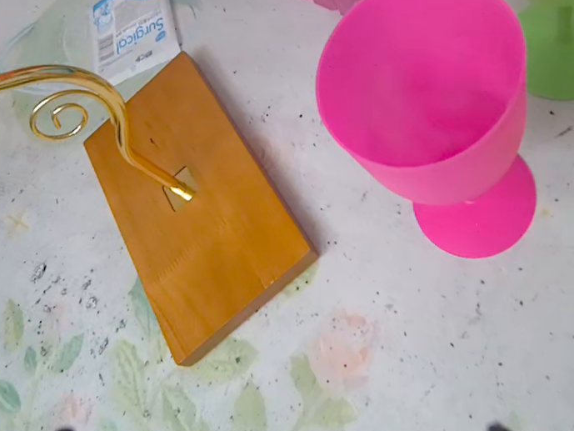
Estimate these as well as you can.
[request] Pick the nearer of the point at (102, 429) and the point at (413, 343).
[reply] The point at (413, 343).
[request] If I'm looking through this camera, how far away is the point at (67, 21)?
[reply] Roughly 22.9 inches.
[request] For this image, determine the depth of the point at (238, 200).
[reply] Roughly 16.2 inches.
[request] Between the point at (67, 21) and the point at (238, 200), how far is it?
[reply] Roughly 12.7 inches.
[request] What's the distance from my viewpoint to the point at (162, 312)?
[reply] Roughly 16.3 inches.
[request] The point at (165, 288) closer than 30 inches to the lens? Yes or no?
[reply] Yes.
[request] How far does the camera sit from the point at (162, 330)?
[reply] Roughly 16.1 inches.
